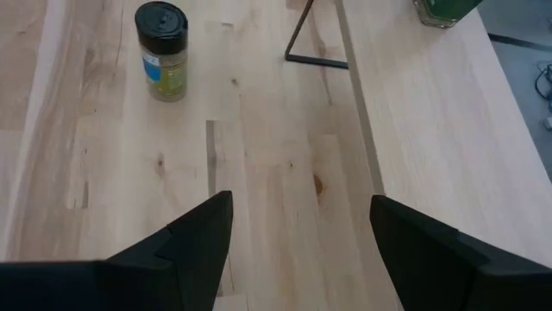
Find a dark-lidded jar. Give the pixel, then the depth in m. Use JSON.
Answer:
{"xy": [162, 50], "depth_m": 0.252}

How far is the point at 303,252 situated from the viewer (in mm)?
321

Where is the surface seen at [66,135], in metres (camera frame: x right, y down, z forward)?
(-0.218, -0.024, 0.288)

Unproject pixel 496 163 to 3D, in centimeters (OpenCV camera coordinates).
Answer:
(20.0, 0.5, 25.3)

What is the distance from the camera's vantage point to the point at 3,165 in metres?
0.26

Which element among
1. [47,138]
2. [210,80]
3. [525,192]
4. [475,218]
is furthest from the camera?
[210,80]

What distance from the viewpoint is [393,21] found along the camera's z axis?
0.28 m

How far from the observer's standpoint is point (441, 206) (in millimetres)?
217

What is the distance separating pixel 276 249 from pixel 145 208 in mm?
146

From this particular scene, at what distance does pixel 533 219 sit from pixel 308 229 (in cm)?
21.0

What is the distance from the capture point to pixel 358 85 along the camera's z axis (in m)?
0.24

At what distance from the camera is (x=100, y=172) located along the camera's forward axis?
0.28m

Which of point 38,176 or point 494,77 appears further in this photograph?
point 494,77

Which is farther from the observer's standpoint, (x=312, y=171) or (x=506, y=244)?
(x=312, y=171)

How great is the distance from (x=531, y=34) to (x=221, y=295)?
126.90 inches

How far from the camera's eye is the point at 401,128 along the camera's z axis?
232 mm

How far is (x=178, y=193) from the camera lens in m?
0.30

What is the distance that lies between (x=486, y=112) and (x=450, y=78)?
49 mm
